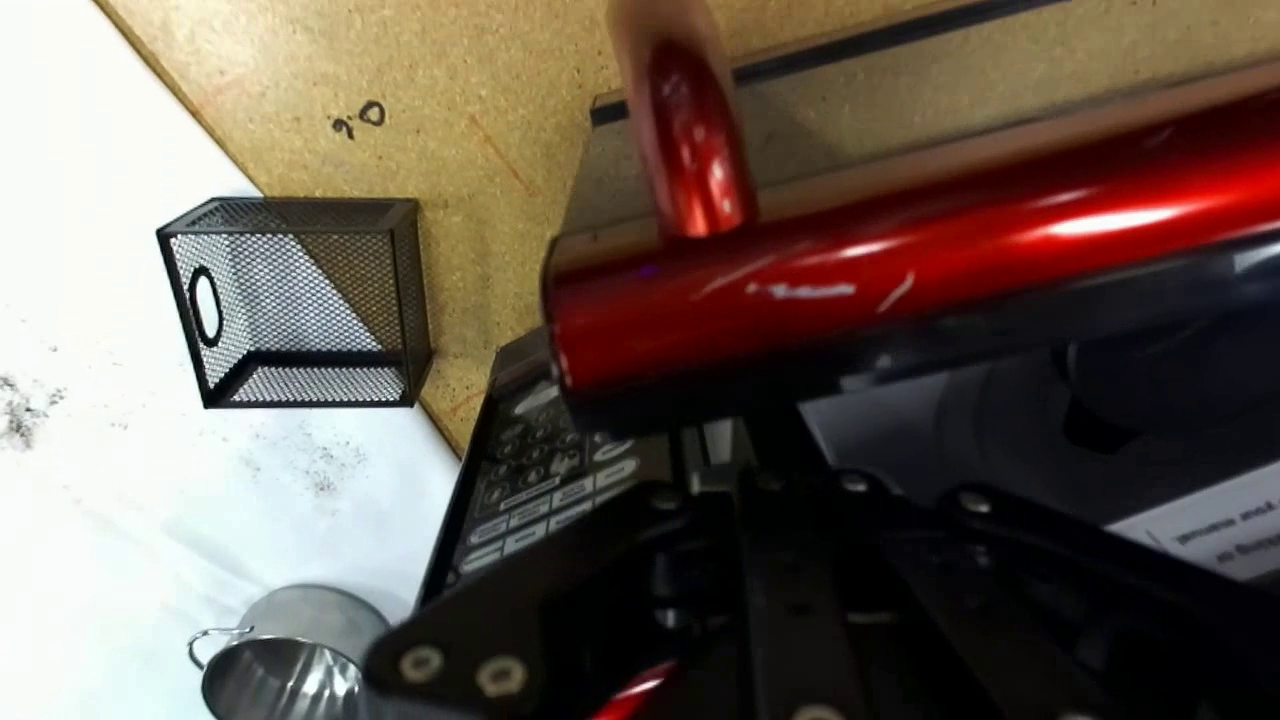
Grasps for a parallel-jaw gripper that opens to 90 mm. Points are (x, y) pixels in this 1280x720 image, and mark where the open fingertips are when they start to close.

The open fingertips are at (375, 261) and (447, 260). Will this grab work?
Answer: Yes

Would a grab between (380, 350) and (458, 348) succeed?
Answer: Yes

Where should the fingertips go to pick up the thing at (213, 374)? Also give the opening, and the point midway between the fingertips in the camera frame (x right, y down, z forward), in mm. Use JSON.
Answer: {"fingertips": [[302, 165], [330, 265]], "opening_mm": 52, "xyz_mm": [-167, -76, 379]}

